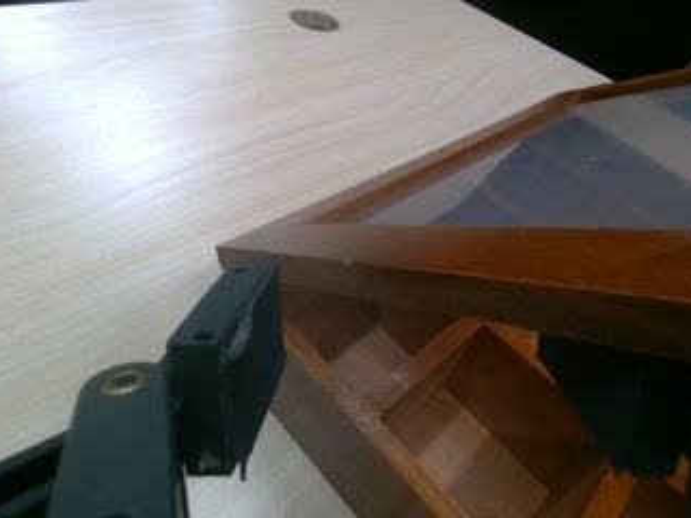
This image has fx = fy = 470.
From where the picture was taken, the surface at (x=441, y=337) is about 0.160 meters away.
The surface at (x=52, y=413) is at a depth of 0.170 meters.
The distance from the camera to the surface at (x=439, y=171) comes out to 0.223 meters.
